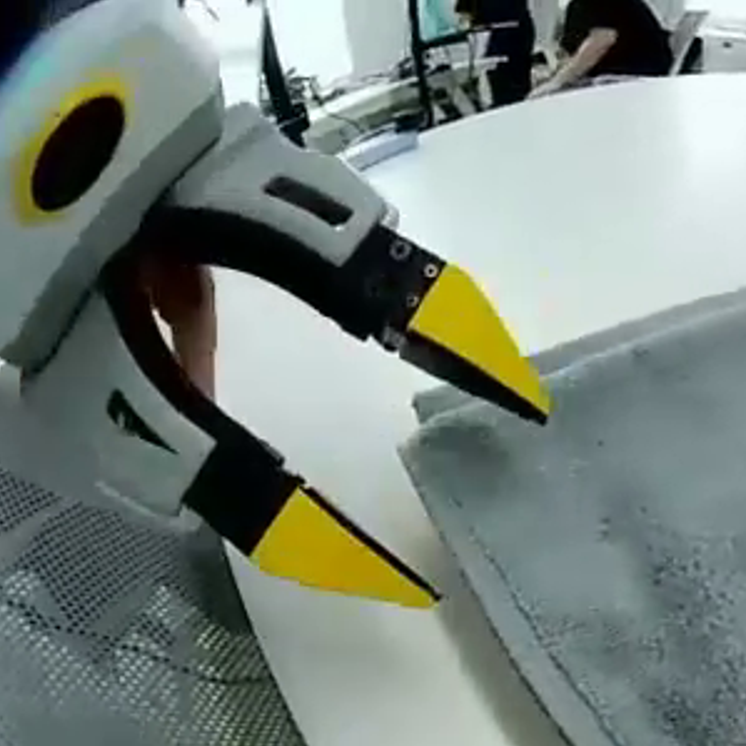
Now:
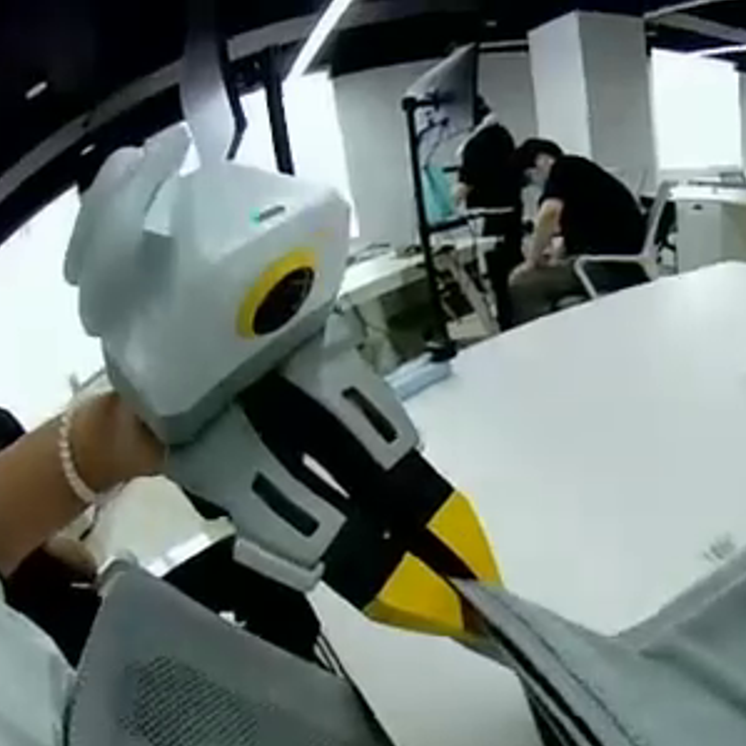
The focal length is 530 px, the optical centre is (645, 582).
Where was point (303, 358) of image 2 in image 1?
moved
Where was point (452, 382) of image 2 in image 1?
[423, 153]
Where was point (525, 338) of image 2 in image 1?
[518, 113]
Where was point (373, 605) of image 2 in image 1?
moved
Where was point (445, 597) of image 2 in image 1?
moved
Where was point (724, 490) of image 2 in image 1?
out of view
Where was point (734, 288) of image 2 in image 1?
out of view
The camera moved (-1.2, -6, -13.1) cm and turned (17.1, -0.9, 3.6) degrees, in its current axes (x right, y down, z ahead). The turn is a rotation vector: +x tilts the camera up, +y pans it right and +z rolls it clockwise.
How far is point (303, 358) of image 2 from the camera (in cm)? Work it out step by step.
Same point in image 1: it moved, so can't triangulate
Estimated depth ≈ 14.4 cm
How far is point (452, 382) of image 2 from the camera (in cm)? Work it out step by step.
Same point in image 1: (423, 153)
Lens distortion: too large to triangulate
Estimated depth ≈ 71.4 cm
